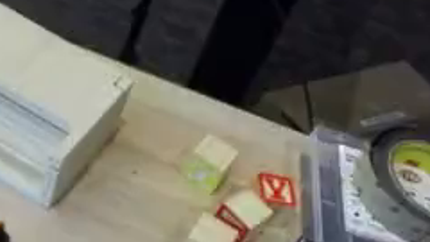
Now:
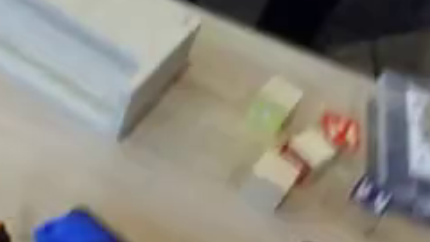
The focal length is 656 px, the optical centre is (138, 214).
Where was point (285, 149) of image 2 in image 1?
[222, 211]
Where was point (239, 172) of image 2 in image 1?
[175, 238]
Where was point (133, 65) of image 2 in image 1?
[64, 129]
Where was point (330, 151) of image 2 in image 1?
[267, 211]
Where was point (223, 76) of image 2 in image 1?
[156, 137]
